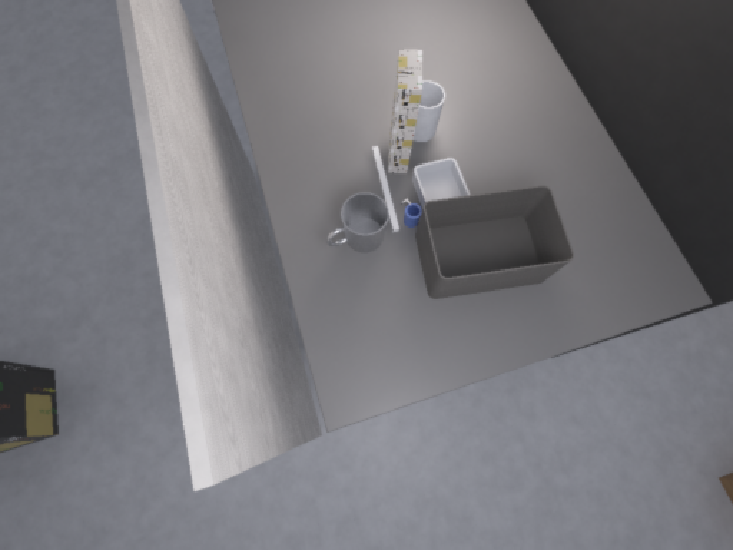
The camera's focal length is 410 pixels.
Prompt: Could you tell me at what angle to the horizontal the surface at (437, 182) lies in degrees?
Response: 0°

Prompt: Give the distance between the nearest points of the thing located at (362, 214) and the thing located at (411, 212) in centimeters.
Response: 5 cm

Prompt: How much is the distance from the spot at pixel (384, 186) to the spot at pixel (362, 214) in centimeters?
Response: 9 cm

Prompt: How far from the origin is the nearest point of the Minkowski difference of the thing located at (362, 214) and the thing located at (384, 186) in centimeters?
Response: 2 cm

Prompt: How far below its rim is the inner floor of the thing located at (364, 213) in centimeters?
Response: 10 cm

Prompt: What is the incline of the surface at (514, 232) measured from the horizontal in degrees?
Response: 0°

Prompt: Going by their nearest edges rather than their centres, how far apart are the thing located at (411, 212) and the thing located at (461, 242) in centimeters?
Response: 1 cm

